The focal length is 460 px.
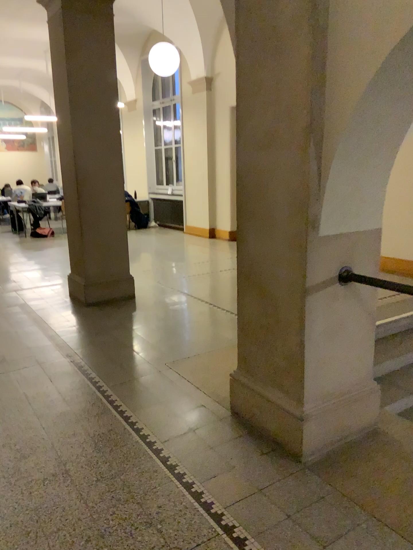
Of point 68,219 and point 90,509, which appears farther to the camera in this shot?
point 68,219

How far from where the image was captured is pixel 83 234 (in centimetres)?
498

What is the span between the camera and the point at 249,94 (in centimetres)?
228

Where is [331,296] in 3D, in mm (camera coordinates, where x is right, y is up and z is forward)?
(630, -138, 2287)

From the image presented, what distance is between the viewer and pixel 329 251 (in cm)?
224

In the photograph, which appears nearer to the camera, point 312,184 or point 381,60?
point 381,60

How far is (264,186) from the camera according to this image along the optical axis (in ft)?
7.49

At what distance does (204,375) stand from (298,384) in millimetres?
1098

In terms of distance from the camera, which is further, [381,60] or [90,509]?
[90,509]

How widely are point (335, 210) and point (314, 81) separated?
59cm

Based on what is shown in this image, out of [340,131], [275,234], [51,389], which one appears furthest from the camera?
[51,389]

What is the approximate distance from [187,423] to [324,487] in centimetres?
88

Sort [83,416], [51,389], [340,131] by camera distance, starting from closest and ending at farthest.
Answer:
[340,131] < [83,416] < [51,389]

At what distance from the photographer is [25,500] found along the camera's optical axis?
2.09 metres

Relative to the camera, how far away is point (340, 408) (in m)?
2.44

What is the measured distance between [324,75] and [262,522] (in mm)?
1921

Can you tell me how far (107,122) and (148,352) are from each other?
102 inches

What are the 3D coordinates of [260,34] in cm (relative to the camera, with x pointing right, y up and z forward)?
(26, 113, 219)

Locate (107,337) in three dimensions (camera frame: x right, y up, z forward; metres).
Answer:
(-0.88, -0.61, 4.09)

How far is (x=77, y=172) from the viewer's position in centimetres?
485

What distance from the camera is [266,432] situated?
8.18ft

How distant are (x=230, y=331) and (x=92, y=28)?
336 cm

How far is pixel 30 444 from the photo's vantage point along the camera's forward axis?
2.51m
